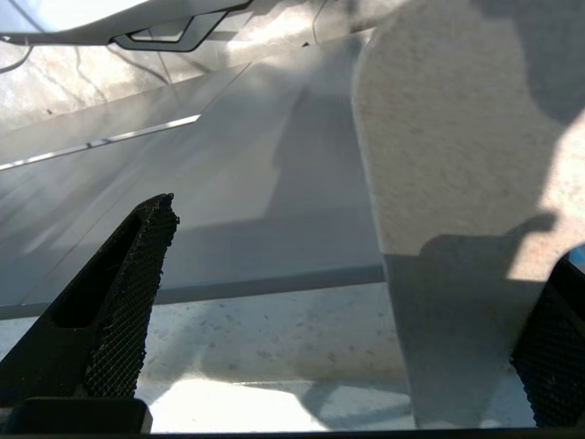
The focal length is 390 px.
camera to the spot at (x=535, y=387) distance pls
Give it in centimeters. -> About 8.1 cm
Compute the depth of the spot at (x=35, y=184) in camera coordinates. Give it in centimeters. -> About 47.0 cm
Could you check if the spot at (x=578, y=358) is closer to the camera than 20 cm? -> Yes
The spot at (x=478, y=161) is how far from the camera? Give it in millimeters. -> About 62 mm
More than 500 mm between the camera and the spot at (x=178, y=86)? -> Yes
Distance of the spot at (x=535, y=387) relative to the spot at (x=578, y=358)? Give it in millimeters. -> About 15 mm
